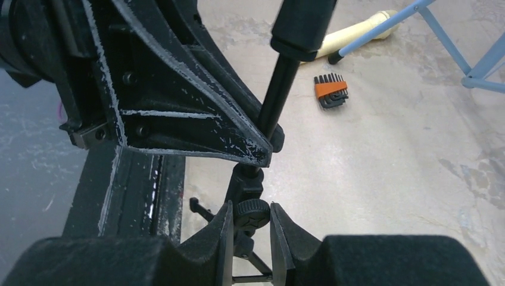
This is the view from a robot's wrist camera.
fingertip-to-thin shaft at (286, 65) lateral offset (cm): 1.5 right
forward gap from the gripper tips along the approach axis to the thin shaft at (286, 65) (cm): 2.0
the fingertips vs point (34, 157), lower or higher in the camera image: lower
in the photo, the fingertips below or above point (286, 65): below
